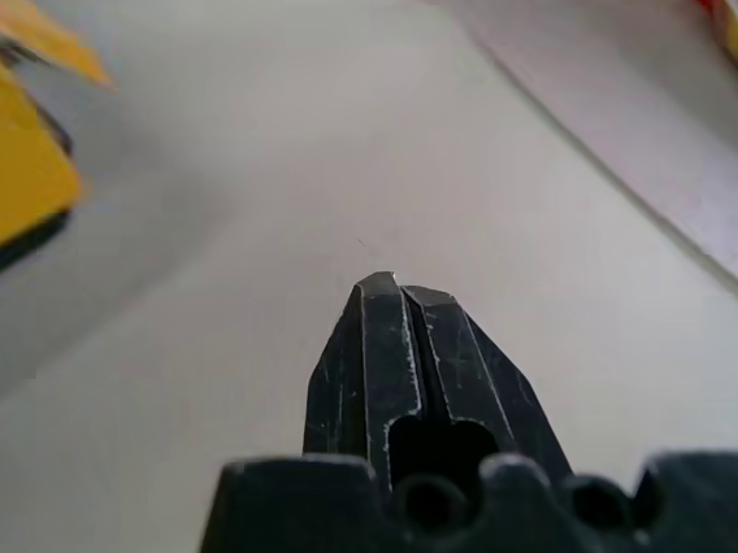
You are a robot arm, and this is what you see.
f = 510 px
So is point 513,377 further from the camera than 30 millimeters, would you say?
Yes

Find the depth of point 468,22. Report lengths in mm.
225 millimeters

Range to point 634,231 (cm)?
19.6 centimeters

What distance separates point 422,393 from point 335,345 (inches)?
0.6 inches

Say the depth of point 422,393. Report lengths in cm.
6.6 centimeters

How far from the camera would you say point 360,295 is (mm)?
82 millimeters

